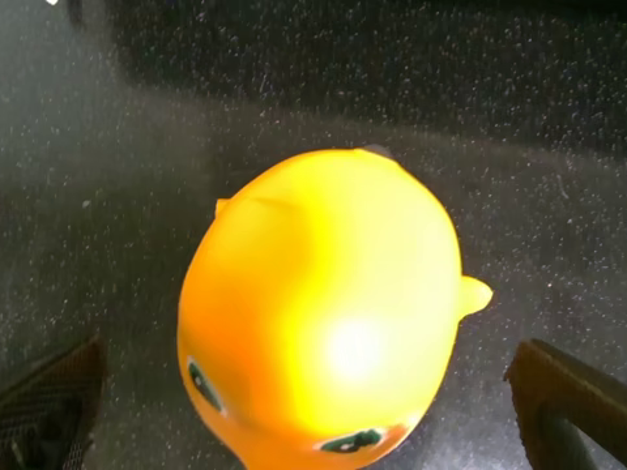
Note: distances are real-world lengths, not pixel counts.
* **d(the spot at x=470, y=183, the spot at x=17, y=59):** 29.0 cm.
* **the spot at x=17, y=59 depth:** 26.1 cm.
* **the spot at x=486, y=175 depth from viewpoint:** 22.4 cm.
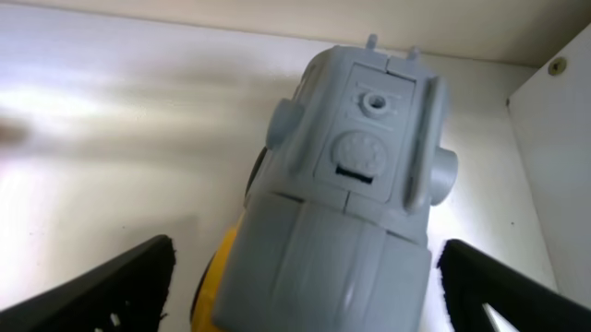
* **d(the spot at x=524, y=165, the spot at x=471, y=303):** 9.7 cm.
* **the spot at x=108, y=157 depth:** 13.3 cm.
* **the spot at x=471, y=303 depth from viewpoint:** 8.5 cm.
